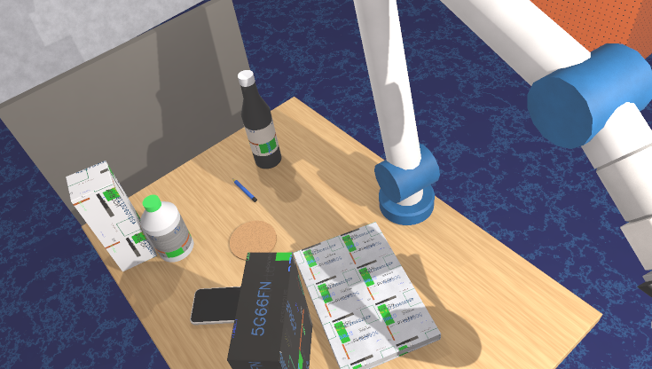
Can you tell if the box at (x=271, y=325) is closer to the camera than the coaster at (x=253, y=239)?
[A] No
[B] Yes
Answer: [B]
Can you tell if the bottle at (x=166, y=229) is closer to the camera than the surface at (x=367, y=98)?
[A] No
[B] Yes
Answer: [B]
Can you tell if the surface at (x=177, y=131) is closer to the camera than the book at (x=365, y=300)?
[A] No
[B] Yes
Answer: [A]
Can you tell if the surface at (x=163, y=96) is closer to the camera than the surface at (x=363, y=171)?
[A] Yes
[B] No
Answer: [B]
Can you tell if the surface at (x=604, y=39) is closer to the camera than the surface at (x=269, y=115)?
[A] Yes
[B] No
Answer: [B]
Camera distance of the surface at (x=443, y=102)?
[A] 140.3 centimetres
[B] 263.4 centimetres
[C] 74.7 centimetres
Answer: [B]
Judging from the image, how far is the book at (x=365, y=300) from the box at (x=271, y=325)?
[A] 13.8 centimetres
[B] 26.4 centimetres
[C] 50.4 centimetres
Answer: [B]
